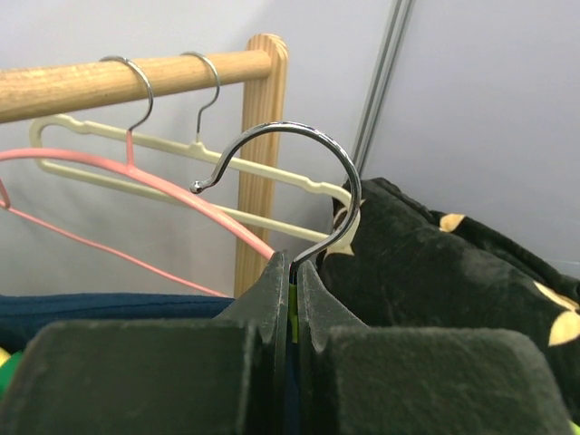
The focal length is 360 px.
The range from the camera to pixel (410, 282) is 22.3 inches.
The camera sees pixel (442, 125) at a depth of 27.1 inches.
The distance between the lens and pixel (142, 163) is 20.0 inches.
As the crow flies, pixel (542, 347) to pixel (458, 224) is 9.0 inches.
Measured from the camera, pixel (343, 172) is 33.5 inches away.
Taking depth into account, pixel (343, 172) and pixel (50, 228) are 23.6 inches apart.
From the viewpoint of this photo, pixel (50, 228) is 18.1 inches away.
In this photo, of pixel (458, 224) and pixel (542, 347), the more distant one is pixel (458, 224).
